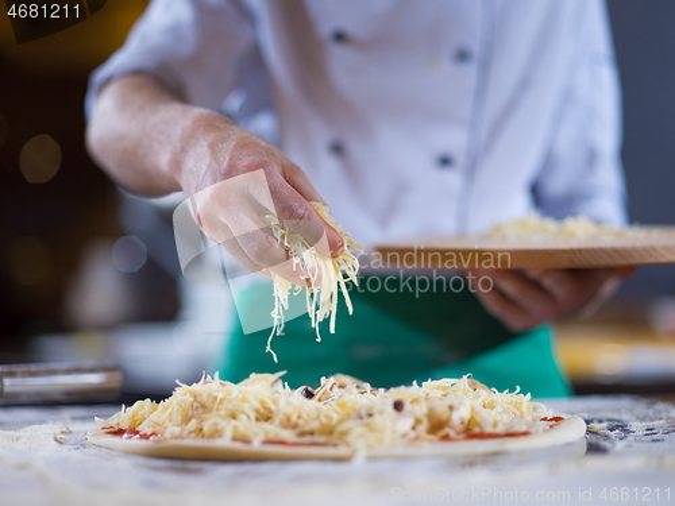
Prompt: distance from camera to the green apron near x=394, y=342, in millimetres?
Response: Approximately 985 millimetres.

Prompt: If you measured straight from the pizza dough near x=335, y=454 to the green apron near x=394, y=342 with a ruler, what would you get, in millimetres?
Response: About 378 millimetres apart.

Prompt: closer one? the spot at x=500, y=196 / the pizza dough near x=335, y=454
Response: Should be the pizza dough near x=335, y=454.

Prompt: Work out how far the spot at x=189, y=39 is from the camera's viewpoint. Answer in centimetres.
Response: The spot at x=189, y=39 sits about 90.0 centimetres away.

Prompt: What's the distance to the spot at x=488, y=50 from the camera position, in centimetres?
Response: Close to 98.2 centimetres.

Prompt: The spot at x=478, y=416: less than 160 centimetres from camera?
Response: yes

